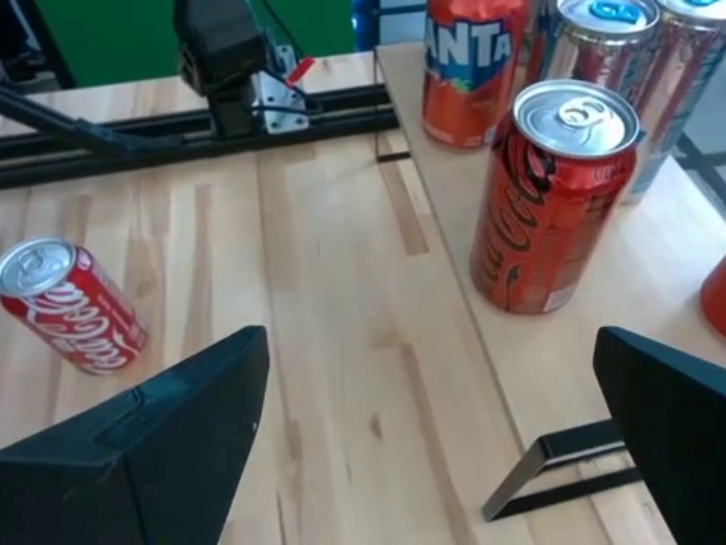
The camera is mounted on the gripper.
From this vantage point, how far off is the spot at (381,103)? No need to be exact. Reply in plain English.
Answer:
The distance from the camera to the spot at (381,103) is 64 cm.
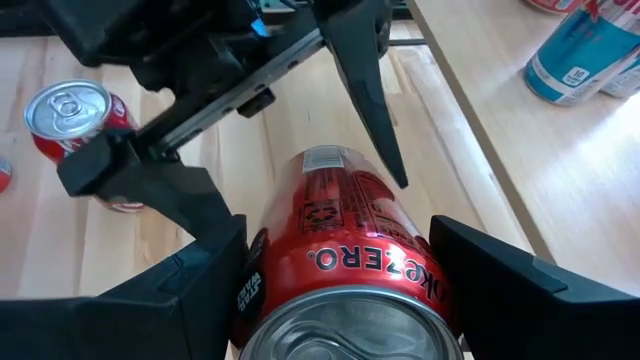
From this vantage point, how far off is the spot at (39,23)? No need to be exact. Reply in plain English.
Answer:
The distance from the camera to the spot at (39,23) is 41 cm.
